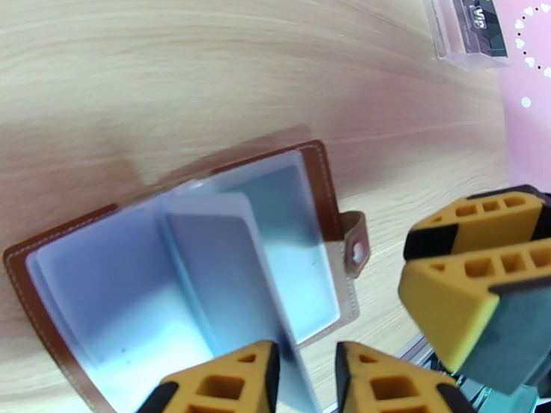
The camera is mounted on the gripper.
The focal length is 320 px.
Prompt: What lateral correction lines the TCP up with the black credit card?
Response: About 7.8 inches to the right.

Prompt: Left or right of the claw is the card holder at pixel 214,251?
Response: Looks like left.

Prompt: The black credit card: how far in front of the fingers, along the direction the hand points?
Response: 11.1 inches from the fingertips.

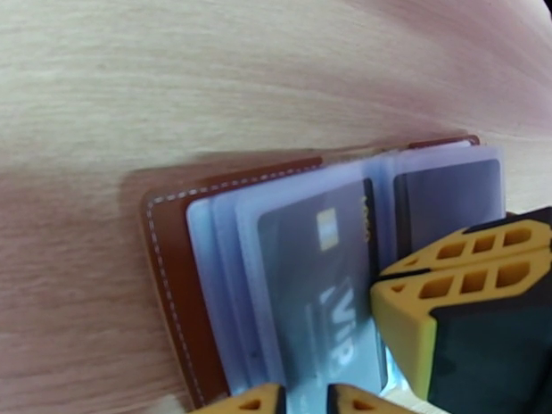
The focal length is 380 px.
Prompt: What lateral correction lines the TCP up with the small brown leather card holder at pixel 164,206?
Response: About 1.4 inches to the left.

Prompt: The small brown leather card holder: how far in front of the fingers, along the direction the hand points?
Response: 0.9 inches from the fingertips.

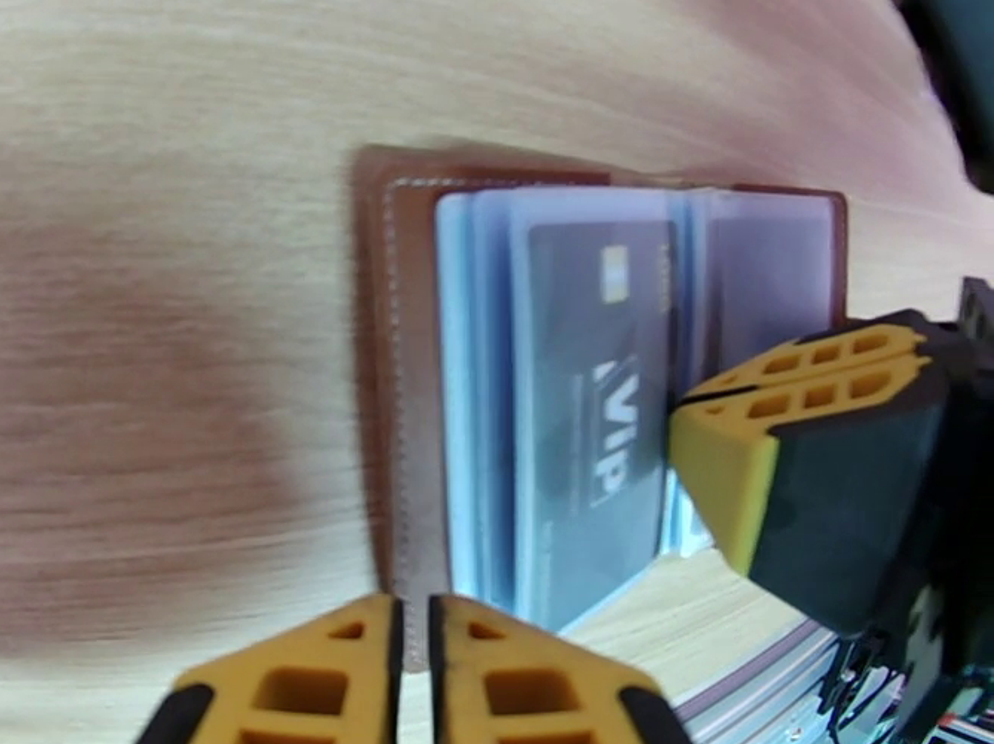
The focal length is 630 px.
Prompt: The card holder at pixel 401,181: how far in front of the fingers, along the direction the hand points?
Response: 2.1 inches from the fingertips.

